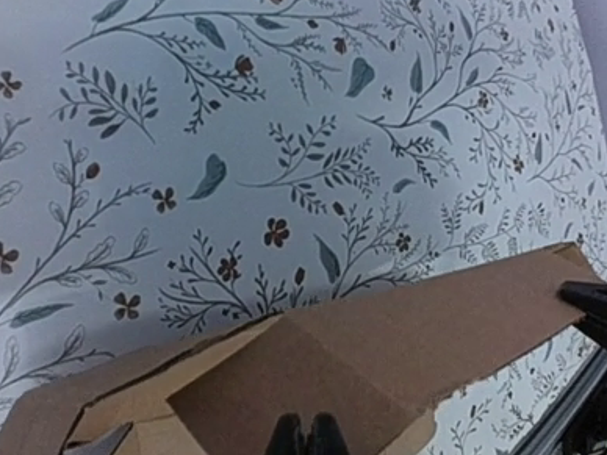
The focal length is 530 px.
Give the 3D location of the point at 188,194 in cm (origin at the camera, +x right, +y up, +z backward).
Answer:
(-5.7, 1.6, -26.1)

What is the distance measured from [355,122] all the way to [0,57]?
8.45 inches

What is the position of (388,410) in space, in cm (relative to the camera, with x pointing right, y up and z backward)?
(2.0, -4.3, -12.0)

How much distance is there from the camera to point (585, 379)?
0.560m

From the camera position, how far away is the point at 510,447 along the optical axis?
45.2 cm

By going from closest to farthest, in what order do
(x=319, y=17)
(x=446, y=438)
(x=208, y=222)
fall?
1. (x=208, y=222)
2. (x=319, y=17)
3. (x=446, y=438)

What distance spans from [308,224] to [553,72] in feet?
1.273

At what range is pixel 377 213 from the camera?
0.345 m

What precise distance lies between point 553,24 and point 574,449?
49.2 cm

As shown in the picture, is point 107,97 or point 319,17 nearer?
point 107,97

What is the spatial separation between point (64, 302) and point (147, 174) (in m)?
0.073

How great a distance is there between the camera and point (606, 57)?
0.641 m

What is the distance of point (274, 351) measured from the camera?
153 millimetres

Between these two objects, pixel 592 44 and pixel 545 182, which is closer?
pixel 545 182

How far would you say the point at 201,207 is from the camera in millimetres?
266

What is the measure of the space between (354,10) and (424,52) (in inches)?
2.96

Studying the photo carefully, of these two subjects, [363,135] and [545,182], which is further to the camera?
[545,182]

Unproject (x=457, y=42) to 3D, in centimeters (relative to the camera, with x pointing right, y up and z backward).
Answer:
(12.9, 15.2, -41.2)

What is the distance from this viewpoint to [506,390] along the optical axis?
0.443 m

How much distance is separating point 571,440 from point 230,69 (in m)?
0.528

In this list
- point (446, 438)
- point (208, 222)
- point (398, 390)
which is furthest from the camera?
point (446, 438)

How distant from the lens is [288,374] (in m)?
0.145

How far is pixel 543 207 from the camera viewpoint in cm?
49.3
